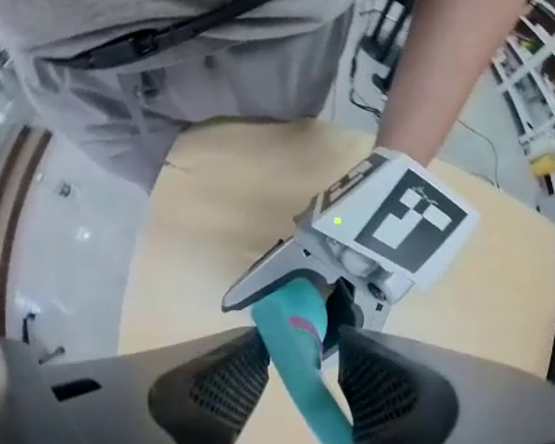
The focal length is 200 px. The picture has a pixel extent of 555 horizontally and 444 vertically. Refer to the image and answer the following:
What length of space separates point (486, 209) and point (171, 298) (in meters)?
0.579

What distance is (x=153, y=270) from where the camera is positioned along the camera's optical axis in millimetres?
298

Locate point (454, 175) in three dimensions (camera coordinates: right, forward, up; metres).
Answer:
(0.320, 0.285, 0.089)

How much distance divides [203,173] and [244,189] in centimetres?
7.4

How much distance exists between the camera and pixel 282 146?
0.320 metres

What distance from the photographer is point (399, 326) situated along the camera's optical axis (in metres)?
0.236

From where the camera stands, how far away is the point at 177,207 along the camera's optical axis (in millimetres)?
308

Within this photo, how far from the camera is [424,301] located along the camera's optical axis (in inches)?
9.51

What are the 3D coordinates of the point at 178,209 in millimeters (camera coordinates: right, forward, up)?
(-155, 308, 20)

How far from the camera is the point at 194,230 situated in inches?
11.77

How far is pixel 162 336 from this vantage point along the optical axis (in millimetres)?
286

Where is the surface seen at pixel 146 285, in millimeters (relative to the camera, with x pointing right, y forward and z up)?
(-214, 296, -100)

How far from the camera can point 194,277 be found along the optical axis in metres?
0.290

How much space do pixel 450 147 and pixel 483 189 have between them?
1.538 m

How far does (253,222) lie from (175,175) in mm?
157

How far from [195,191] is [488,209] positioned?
0.536 m

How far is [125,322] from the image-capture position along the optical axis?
0.971ft

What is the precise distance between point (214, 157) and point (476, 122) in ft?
8.153
